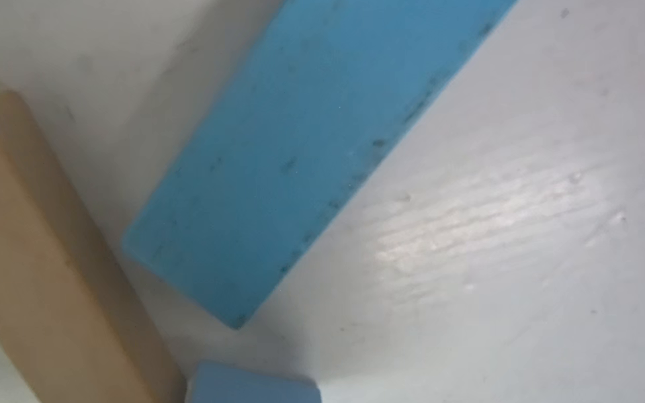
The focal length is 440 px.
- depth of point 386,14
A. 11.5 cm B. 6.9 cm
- B
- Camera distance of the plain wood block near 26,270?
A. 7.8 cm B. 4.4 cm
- A
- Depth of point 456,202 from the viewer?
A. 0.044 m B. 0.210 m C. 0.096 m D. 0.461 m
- C
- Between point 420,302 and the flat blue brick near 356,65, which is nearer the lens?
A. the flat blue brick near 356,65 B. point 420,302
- A
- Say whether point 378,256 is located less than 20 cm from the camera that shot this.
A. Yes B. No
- A
